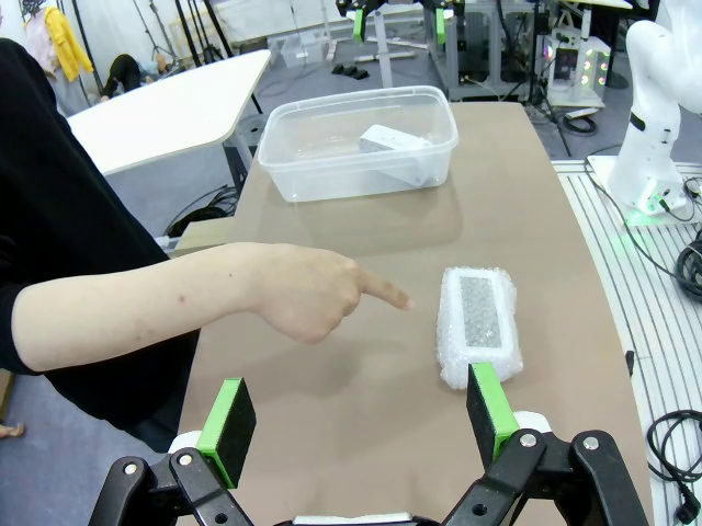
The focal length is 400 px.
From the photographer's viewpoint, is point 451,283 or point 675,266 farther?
point 675,266

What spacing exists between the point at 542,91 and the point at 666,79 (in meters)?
1.980

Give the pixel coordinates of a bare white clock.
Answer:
(393,143)

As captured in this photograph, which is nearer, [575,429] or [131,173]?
[575,429]

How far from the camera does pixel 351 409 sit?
1.523ft

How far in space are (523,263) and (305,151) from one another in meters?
0.479

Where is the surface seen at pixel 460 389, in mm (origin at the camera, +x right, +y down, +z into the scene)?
(127, 146, 459)

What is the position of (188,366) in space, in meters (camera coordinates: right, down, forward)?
(-0.321, 0.185, 0.703)

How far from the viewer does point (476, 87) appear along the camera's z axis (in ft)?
7.512

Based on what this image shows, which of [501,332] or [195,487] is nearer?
[195,487]

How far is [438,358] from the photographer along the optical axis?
0.459m

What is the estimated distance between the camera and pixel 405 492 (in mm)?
394

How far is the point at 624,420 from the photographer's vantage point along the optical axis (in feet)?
1.279

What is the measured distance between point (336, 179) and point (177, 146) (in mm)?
551

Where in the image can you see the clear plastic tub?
(329, 174)

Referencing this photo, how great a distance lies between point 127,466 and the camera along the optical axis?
8.8 centimetres

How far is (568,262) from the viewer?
1.784 ft

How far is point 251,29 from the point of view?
337.5 cm

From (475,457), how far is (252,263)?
1.058ft

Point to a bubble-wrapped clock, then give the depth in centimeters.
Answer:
[478,326], 43.4 centimeters
